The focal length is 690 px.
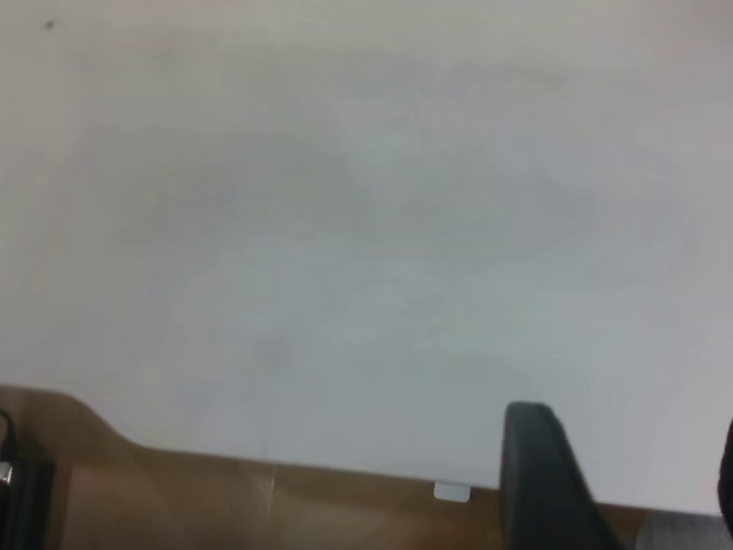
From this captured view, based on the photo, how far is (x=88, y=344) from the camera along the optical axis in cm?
41.8

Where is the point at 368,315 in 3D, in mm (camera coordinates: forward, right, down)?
(423, 5, 21)

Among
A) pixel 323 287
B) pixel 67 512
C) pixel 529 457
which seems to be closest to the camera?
pixel 529 457

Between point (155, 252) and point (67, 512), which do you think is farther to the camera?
point (67, 512)

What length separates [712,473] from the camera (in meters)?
0.397

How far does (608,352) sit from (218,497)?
993mm

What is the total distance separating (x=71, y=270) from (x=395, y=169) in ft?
0.694

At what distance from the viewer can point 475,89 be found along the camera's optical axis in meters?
0.466

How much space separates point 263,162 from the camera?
0.452m

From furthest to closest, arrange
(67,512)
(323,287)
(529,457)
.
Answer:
1. (67,512)
2. (323,287)
3. (529,457)

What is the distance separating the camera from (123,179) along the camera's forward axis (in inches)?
17.64

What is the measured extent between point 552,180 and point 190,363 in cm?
25.3

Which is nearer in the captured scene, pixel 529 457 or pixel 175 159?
pixel 529 457

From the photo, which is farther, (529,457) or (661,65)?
(661,65)

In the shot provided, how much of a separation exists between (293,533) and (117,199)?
938mm

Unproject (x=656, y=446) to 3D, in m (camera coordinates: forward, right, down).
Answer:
(0.402, 0.169, 0.095)

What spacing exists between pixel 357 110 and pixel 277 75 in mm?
60

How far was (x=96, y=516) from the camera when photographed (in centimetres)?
125.2

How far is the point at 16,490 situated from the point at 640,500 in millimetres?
1141

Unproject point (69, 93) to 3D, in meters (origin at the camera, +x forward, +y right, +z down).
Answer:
(0.465, -0.192, -0.124)

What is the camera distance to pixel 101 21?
1.577 ft

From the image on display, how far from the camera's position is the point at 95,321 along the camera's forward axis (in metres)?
0.422

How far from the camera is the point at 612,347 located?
417mm
